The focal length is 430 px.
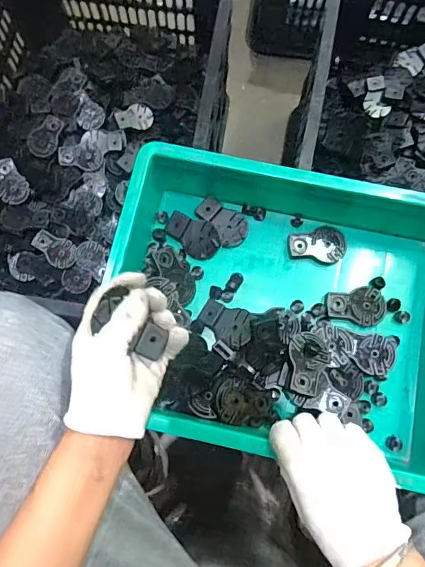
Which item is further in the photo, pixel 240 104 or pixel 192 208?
pixel 240 104

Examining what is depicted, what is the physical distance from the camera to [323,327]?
448 millimetres

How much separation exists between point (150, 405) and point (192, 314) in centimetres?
13.2

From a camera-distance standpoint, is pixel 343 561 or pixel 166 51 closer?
pixel 343 561

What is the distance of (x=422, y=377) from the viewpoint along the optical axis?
0.44 meters

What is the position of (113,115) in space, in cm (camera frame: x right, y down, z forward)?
(-15.1, -25.6, 65.6)

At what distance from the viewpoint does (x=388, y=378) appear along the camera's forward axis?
1.448ft

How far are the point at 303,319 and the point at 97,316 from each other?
8.59 inches

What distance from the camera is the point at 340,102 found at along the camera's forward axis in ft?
2.17

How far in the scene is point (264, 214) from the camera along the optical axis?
48.3 cm

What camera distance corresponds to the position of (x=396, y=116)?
0.64m

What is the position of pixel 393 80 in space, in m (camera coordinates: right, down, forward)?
(0.274, -0.307, 0.649)

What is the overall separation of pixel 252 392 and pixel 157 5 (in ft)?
2.04

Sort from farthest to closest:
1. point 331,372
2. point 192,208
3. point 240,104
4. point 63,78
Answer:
point 240,104, point 63,78, point 192,208, point 331,372

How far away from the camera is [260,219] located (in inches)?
19.00

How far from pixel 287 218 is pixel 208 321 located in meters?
0.15

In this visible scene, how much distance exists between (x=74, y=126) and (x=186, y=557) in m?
0.57

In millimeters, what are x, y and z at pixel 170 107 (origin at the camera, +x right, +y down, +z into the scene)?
(-67, -285, 695)

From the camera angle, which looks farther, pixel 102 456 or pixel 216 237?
pixel 216 237

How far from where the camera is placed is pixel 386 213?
0.46 m

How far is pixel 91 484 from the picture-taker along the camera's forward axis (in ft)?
1.02

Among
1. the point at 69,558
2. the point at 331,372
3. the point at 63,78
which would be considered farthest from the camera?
the point at 63,78

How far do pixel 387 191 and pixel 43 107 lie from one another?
49.5cm
